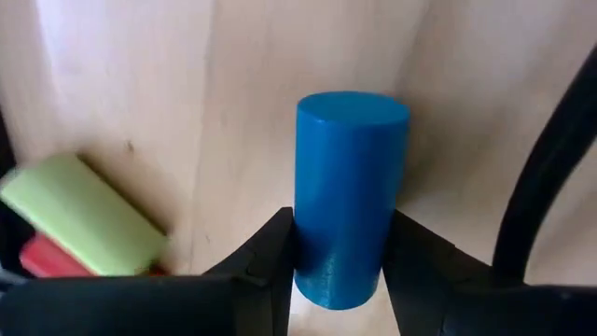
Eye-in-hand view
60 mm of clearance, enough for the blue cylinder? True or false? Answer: true
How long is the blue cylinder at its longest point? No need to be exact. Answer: close to 66 mm
